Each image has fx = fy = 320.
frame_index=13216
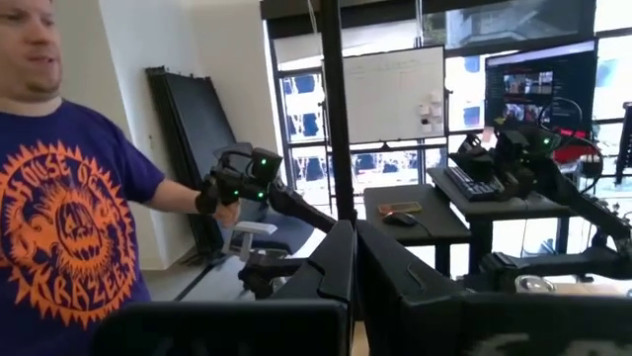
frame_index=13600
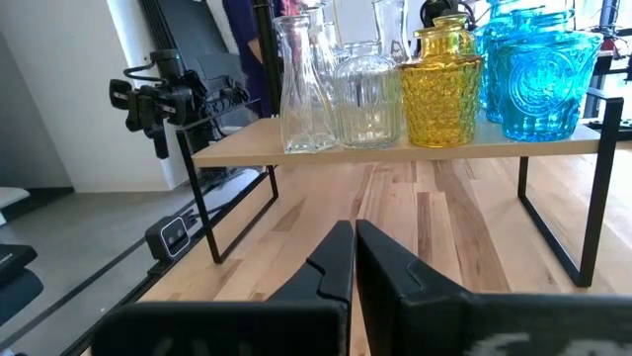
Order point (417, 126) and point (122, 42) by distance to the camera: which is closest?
point (417, 126)
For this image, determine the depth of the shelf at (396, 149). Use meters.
0.31
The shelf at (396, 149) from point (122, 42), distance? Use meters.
3.05
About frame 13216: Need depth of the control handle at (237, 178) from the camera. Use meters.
0.74
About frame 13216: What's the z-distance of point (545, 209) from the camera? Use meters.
1.05
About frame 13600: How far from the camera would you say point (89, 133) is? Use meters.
3.07
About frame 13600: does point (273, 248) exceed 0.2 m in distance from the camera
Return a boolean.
true
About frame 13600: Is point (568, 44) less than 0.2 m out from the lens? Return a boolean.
false
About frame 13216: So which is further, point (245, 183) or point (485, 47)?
point (485, 47)
